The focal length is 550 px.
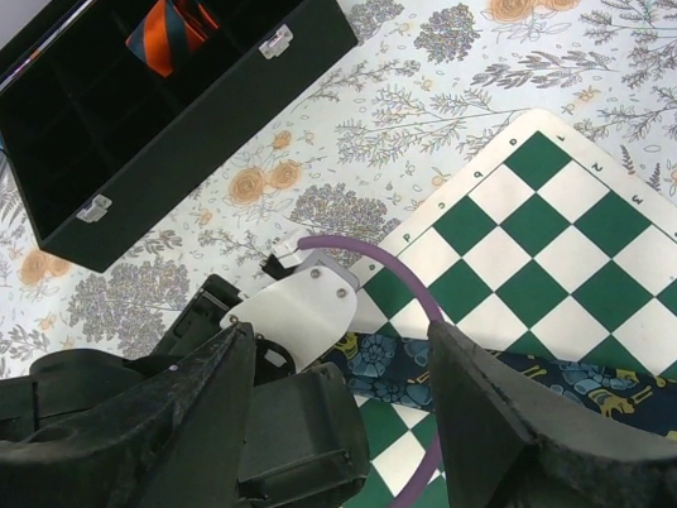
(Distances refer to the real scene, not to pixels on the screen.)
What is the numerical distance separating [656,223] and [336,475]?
0.927 ft

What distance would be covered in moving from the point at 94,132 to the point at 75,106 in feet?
0.162

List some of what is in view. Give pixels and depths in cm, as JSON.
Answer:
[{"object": "green-and-white chequered board", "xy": [558, 250], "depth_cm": 39.0}]

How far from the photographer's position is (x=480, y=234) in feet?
1.373

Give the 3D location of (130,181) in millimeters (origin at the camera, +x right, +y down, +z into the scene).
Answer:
(-190, -66, 501)

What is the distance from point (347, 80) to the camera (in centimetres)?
52.2

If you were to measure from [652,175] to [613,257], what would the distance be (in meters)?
0.067

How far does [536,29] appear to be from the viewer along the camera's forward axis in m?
0.459

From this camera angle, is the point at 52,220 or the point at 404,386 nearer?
the point at 404,386

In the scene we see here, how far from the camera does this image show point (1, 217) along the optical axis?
667 millimetres

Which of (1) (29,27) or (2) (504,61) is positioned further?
(1) (29,27)

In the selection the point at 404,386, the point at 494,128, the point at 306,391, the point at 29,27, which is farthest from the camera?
the point at 29,27

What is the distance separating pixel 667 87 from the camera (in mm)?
400

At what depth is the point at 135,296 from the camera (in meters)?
0.539

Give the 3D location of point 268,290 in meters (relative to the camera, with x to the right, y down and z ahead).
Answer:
(-0.040, 0.021, 0.315)

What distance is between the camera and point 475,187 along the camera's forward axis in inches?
17.04

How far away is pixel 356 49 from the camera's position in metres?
0.530

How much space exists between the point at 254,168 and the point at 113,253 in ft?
0.559
